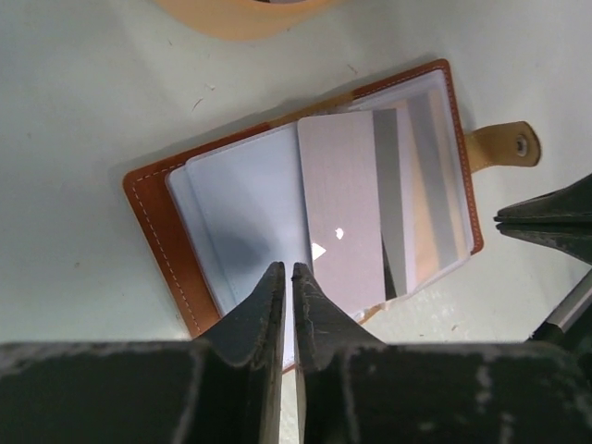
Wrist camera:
Depth estimate for the point at (x=141, y=178), please. I need it in centimetres. Tell me briefly. The scene depth at the point at (x=141, y=178) is 13.7 cm.
How far away does the point at (x=575, y=224) sit from the point where this was shot in centimetres? Tell me briefly. The depth of the point at (x=575, y=224) is 13.4 cm.
i need the depth for the point at (x=43, y=305)
I need it in centimetres. Use a full sentence. From where the picture was taken, the point at (x=43, y=305) is about 13.2 cm away.
What's the camera depth reading for the point at (x=53, y=164) in centimetres? Use a full sentence. In this image, the depth of the point at (x=53, y=164) is roughly 12.7 cm.
Distance of the point at (x=149, y=80) from the lens in centimetres? Tell me briefly. The point at (x=149, y=80) sits 13.7 cm from the camera.
Depth reading at the point at (x=378, y=169) in centimetres? Use a full sentence. Measured from the camera, the point at (x=378, y=169) is 17.1 cm away.
Roughly how far is the point at (x=149, y=80) from the point at (x=518, y=232) in the actual scene in centimetres? Use a full sentence. The point at (x=149, y=80) and the point at (x=518, y=232) are 15.4 cm apart.
